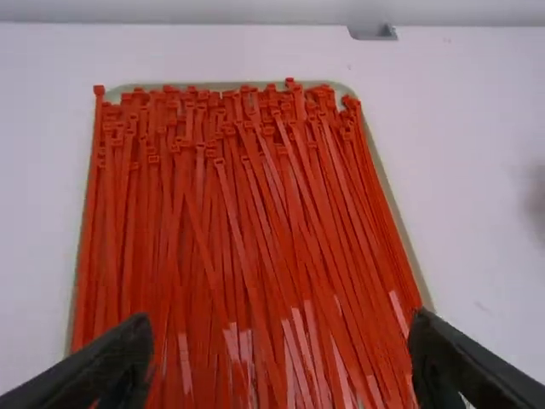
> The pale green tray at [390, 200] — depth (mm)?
~304 mm.
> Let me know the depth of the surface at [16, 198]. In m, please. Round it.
~0.26 m.
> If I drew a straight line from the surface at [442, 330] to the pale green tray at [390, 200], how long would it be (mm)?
~238 mm.
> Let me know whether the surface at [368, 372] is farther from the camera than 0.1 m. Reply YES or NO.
YES.
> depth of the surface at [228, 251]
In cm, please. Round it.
~26 cm.
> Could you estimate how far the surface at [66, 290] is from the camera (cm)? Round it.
~23 cm.
